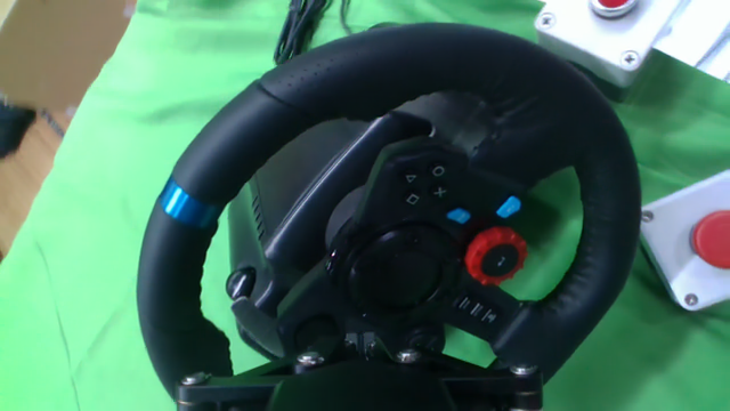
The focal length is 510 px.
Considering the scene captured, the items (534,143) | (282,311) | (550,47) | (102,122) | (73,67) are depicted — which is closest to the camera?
(534,143)

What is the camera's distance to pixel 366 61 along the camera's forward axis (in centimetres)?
21.1

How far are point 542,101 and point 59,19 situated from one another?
162.2 cm

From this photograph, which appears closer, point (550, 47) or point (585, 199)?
point (585, 199)

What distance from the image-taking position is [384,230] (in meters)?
0.275

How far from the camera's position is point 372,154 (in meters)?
0.319

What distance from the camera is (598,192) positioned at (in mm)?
279

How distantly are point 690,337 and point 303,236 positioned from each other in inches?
11.38

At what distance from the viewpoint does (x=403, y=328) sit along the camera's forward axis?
308 mm

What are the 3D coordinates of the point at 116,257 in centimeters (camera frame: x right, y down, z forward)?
(-27.6, 6.2, 56.7)

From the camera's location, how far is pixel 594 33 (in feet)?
1.108

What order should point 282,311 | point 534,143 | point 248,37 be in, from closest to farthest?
point 534,143 < point 282,311 < point 248,37

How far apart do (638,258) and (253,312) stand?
285 millimetres

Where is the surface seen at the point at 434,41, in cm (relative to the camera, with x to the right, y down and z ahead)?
(2.7, -6.6, 21.6)

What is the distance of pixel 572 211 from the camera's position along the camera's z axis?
40.9cm

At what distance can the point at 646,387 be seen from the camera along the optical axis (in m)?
0.383

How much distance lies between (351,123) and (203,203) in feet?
0.449

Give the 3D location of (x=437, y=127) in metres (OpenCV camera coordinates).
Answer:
(0.039, -0.041, 0.288)

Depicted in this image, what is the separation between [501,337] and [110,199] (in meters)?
0.456

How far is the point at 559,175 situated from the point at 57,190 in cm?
54.7

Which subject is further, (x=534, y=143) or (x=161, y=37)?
(x=161, y=37)

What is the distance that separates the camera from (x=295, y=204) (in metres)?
0.331

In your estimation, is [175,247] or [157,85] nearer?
[175,247]
